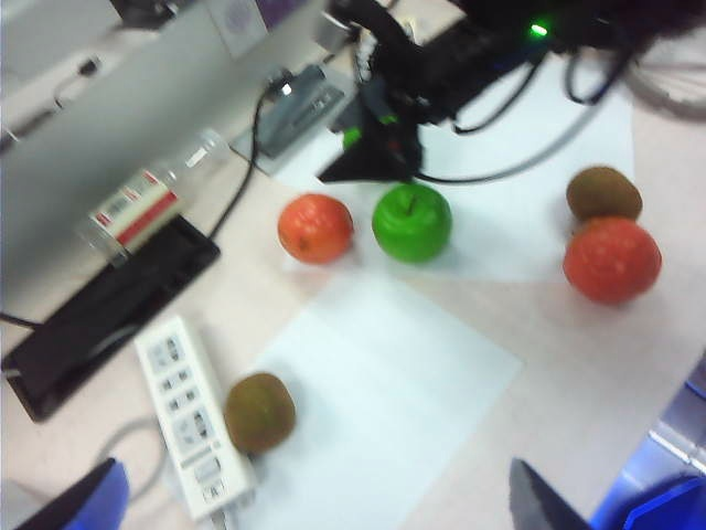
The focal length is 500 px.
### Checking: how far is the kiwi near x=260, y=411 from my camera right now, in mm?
Roughly 433 mm from the viewpoint.

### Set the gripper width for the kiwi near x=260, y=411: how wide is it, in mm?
I'd estimate 61 mm.

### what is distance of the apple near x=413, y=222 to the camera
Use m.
0.474 m or so.

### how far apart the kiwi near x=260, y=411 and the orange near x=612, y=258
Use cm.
approx 32.2 cm

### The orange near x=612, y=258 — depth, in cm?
It's about 41.4 cm away.

